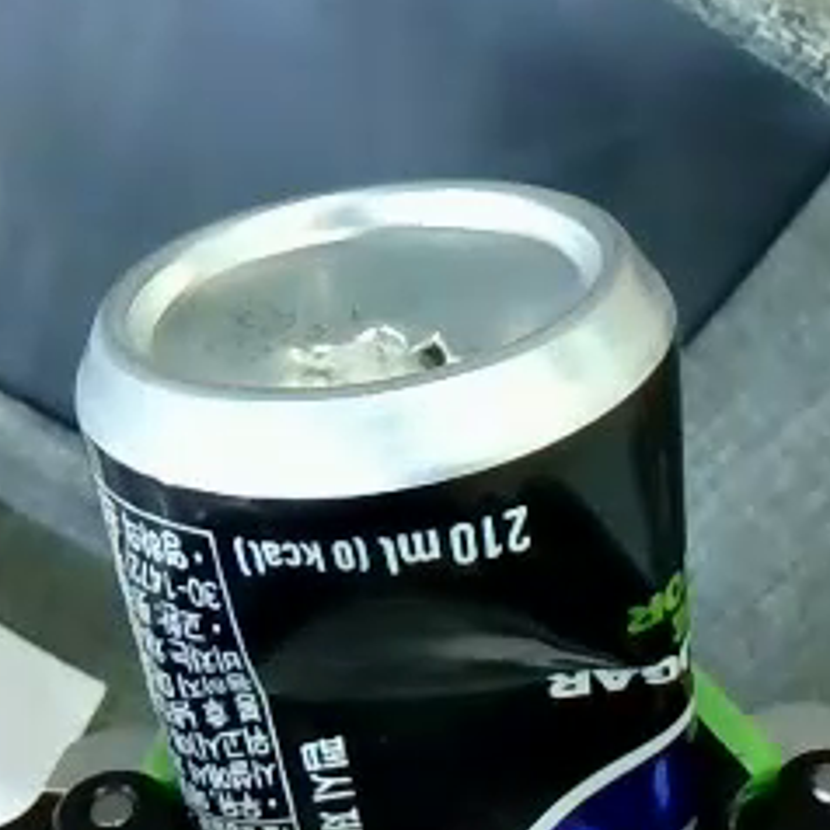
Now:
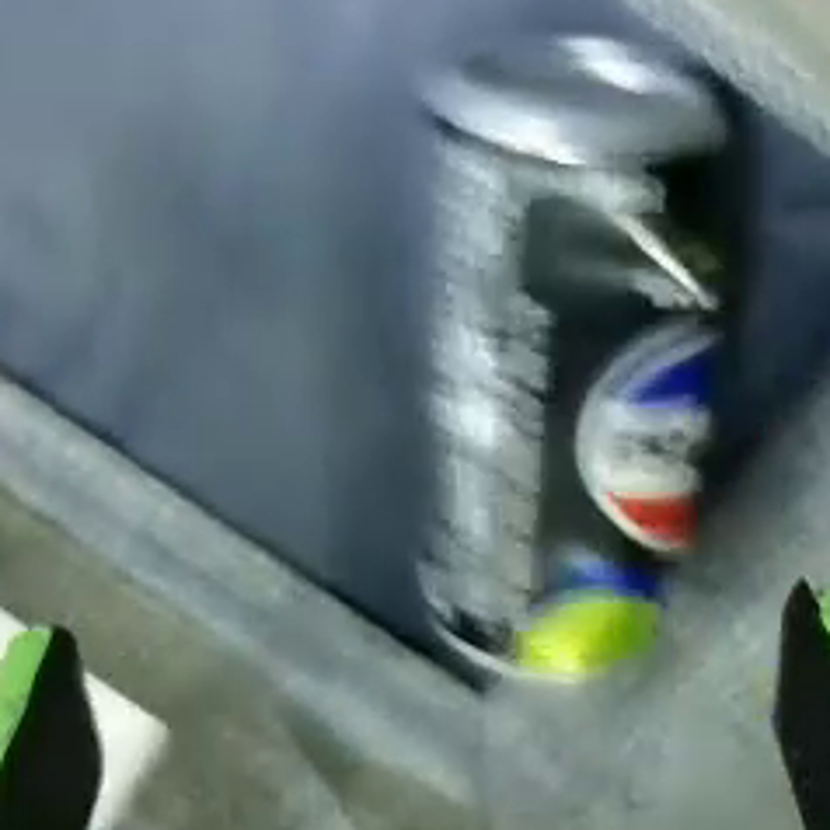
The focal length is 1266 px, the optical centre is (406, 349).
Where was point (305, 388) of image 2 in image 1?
hidden
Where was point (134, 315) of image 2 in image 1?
[49, 277]
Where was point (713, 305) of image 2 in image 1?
moved
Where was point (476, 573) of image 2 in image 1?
moved
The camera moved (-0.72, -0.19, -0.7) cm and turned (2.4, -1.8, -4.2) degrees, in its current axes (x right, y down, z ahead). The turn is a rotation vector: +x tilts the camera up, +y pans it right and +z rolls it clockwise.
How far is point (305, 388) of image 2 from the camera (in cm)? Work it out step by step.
Match in image 1: hidden, so can't triangulate
Estimated depth ≈ 27.3 cm
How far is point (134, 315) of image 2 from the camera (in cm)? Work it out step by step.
Match in image 1: (49, 277)
Lens distortion: too large to triangulate
Estimated depth ≈ 27.3 cm
